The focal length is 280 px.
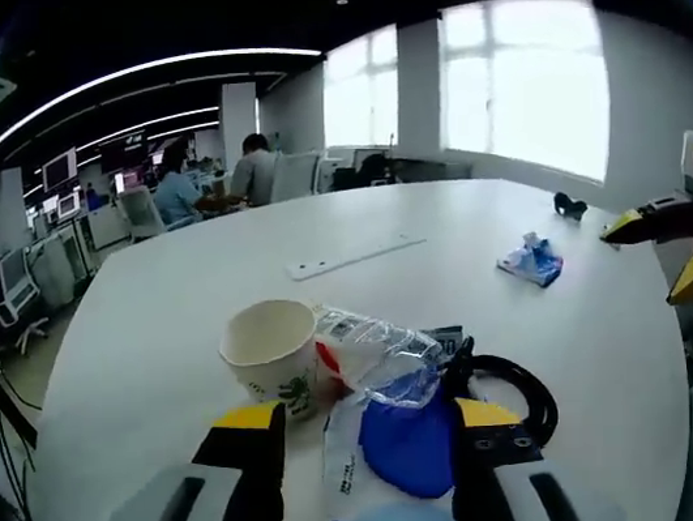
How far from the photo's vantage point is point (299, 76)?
451.3 centimetres

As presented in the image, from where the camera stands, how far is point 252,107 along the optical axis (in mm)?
4872

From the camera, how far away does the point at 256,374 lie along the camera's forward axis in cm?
15.5

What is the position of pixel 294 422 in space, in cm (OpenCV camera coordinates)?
(-4.4, 13.0, 19.4)

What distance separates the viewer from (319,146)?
4601 mm

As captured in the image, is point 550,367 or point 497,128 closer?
point 550,367

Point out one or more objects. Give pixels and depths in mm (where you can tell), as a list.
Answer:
- paper cup (268, 350)
- black ring (504, 397)
- blue pouch (410, 447): 155 mm
- crumpled clear bottle (364, 345)
- white strip (355, 253): 502 mm

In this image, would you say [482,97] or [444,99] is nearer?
[482,97]

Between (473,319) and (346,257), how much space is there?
0.248 metres

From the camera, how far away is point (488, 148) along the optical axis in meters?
2.287

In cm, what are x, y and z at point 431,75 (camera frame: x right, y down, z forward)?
(89.0, -207.3, 244.8)

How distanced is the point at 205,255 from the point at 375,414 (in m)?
0.508

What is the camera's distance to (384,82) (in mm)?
3120

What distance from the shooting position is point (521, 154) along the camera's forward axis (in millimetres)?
2019

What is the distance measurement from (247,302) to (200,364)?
12.7 cm

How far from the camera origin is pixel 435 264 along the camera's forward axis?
1.476 ft

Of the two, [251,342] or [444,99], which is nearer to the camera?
[251,342]

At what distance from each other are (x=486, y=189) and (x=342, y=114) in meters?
3.451
